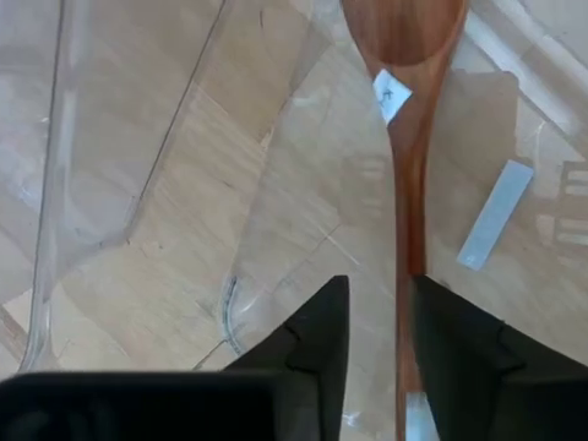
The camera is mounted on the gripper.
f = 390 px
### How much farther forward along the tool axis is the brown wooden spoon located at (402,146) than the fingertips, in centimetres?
4.0

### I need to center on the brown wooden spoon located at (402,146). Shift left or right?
right

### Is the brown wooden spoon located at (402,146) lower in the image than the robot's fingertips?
no

